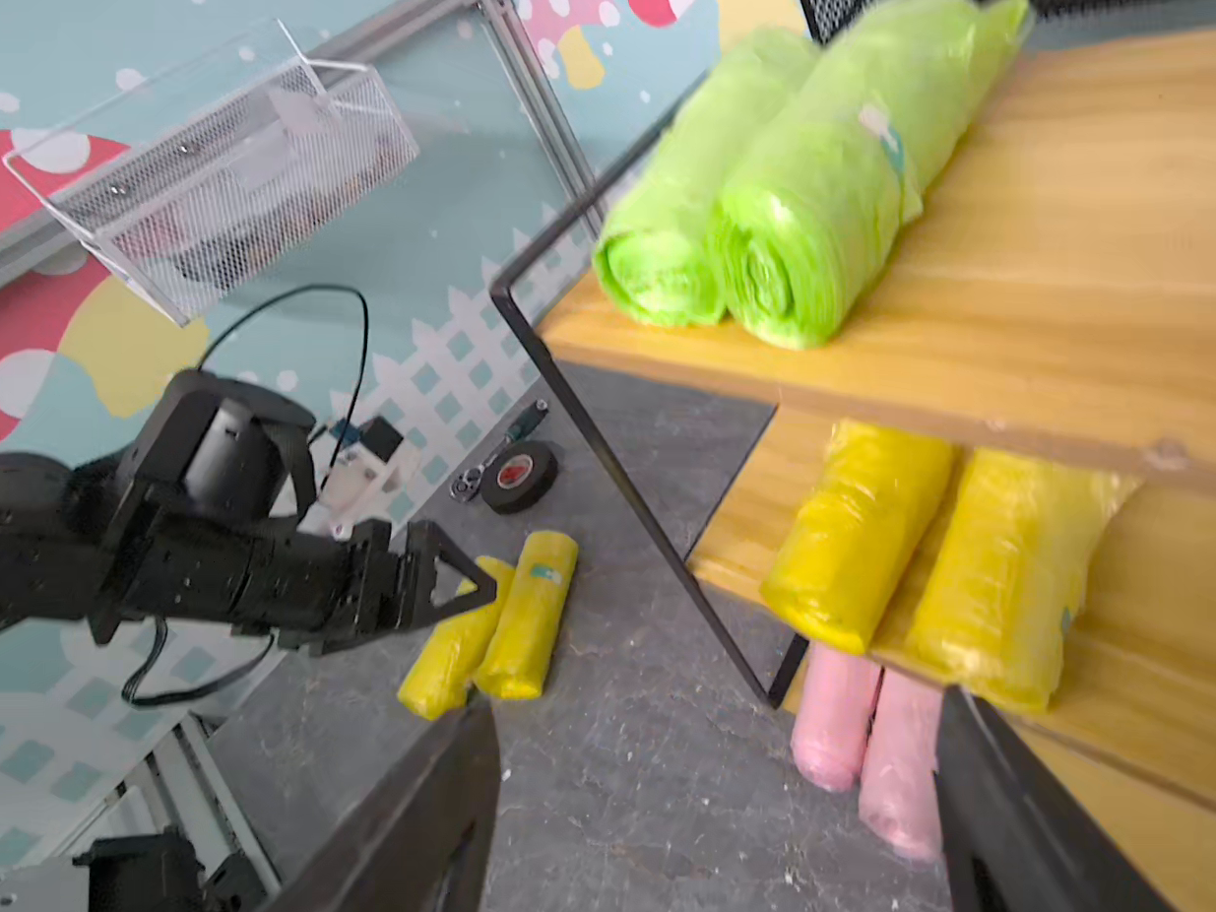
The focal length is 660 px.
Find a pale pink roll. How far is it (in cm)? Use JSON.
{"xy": [843, 677], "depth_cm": 42.4}
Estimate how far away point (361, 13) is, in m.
0.718
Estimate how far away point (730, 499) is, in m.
0.402
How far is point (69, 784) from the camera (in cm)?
62.9
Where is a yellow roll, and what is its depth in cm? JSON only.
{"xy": [515, 668], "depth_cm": 54.1}
